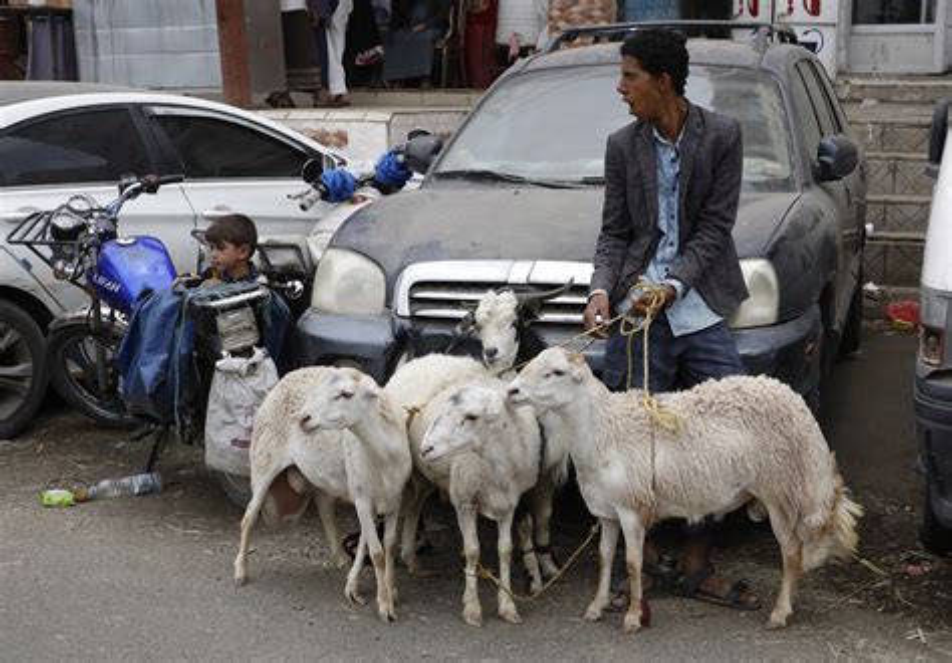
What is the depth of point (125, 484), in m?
6.359
